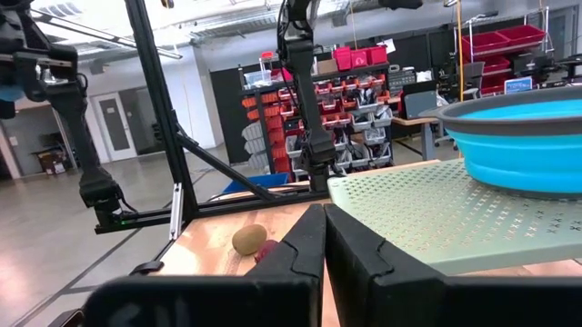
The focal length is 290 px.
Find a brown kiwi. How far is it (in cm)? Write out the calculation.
Pixel: (249, 237)
Endpoints: (237, 251), (262, 226)
Size in pixels = sqrt((262 - 237)^2 + (251 - 226)^2) = 35 px
Physical size ≈ 6.7 cm
Distance = focal length * physical size / size in pixels = 290 * 6.7 / 35 = 55.5 cm
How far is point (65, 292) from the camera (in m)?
2.09
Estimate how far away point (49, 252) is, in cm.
285.6
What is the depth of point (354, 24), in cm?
472.7
